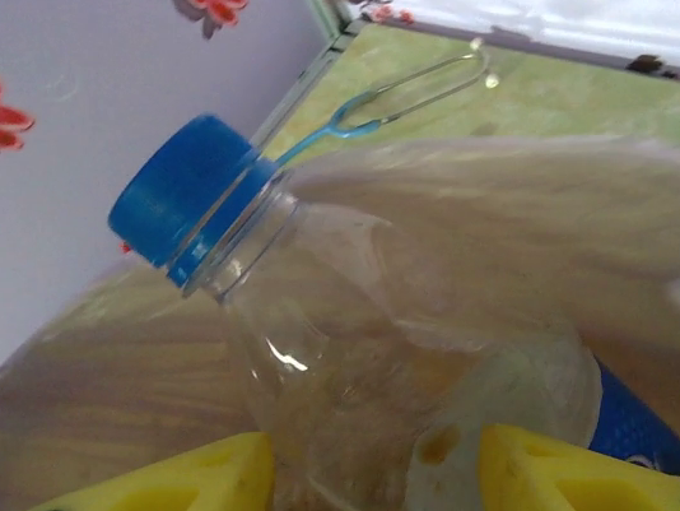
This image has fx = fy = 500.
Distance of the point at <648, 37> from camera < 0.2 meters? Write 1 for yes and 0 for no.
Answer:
0
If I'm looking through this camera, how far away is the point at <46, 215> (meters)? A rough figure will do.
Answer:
0.55 meters
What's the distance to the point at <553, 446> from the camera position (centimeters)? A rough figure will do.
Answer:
8 centimeters
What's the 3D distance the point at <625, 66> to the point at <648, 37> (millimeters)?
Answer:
32 millimeters
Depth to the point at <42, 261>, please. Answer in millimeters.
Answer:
563 millimeters
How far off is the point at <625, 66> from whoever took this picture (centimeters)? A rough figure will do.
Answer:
44 centimeters
